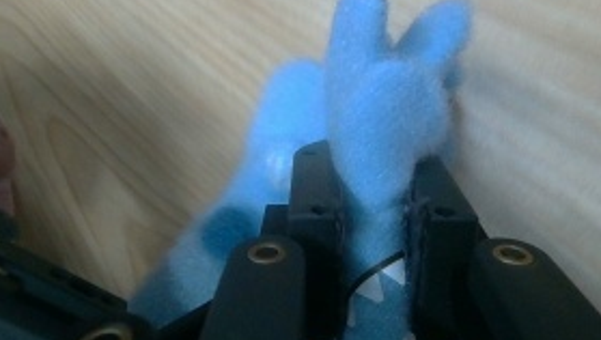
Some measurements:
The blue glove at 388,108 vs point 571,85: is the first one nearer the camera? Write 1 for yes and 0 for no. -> 1
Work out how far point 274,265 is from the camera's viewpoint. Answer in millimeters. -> 68 millimeters
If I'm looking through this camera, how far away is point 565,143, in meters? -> 0.11 meters
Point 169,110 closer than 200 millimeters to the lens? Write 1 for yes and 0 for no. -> 1
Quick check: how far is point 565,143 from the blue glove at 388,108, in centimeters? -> 6 centimeters
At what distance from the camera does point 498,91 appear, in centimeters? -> 12 centimeters
